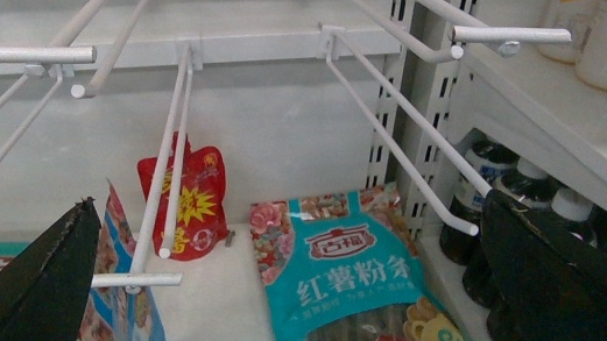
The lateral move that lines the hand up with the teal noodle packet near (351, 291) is 0.10m to the right.
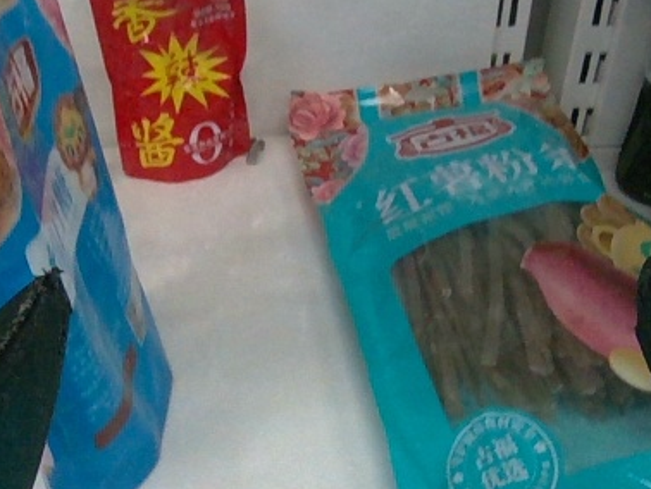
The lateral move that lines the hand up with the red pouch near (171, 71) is 0.08m to the left.
